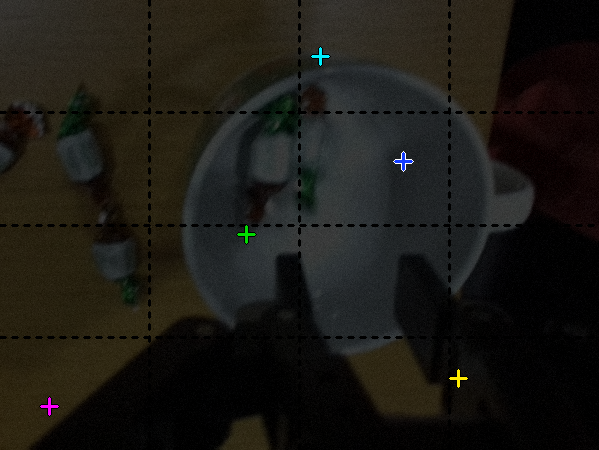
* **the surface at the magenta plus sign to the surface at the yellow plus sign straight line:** 28.2 cm.
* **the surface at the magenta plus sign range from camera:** 32.2 cm.
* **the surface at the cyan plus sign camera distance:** 23.1 cm.
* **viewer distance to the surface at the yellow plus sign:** 12.3 cm.
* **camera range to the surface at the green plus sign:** 28.4 cm.
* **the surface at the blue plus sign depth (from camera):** 27.8 cm.
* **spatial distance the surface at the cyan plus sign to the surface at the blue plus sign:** 7.3 cm.
